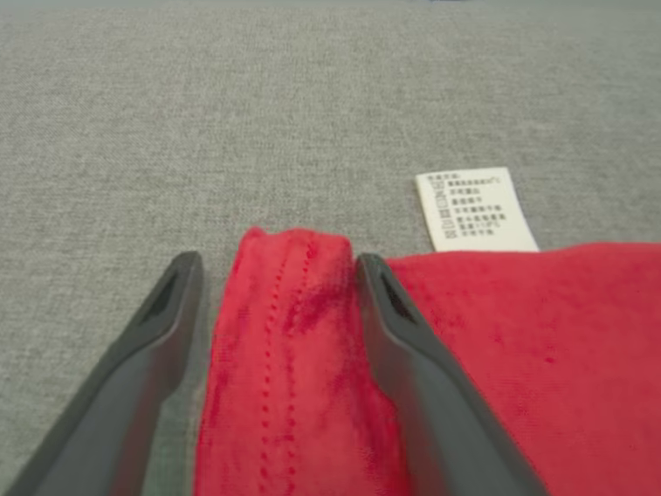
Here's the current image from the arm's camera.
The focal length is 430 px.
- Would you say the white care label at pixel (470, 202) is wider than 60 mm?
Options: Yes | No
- No
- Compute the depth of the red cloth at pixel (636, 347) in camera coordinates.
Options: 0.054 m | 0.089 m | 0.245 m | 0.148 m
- 0.089 m
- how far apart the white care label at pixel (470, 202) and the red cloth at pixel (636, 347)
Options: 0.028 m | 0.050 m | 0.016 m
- 0.050 m
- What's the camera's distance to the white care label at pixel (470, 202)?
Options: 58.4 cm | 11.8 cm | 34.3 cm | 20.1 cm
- 11.8 cm
